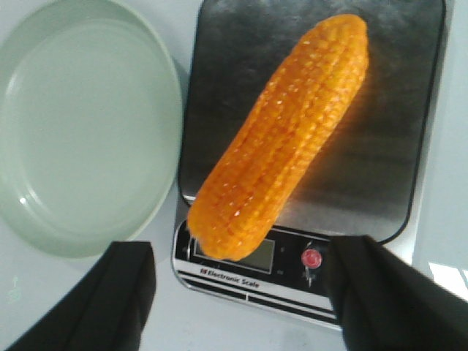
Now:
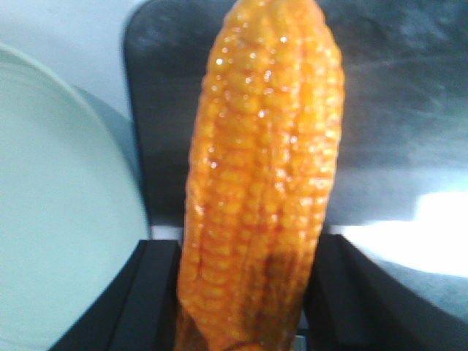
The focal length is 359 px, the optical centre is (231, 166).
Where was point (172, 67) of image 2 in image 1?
[228, 26]
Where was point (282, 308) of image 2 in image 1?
moved
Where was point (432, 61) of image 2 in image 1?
[395, 38]
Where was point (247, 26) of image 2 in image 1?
moved
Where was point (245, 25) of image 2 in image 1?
moved
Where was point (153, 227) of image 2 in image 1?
hidden
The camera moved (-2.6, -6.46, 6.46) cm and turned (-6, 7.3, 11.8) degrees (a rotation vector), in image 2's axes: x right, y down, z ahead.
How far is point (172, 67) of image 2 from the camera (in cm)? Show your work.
Same point in image 1: (228, 26)
Lens distortion: small
With the camera's turn undone = (228, 26) rotated by (6, -7.3, -11.8) degrees = (146, -13)
Shift in y = -13 - 67 = -80 px
Pixels from centre = -13 - 166 = -179 px
Depth = (focal length * move down - pixels from centre * move ahead) / shift = (359 * (-6.46) - (-179) * 6.46) / (-80) = (-2319.14 - (-1156.34)) / (-80) = -1162.8 / (-80) = 14.5 cm
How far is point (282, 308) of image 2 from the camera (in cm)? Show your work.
Same point in image 1: it moved, so can't triangulate
Estimated depth: about 8.4 cm
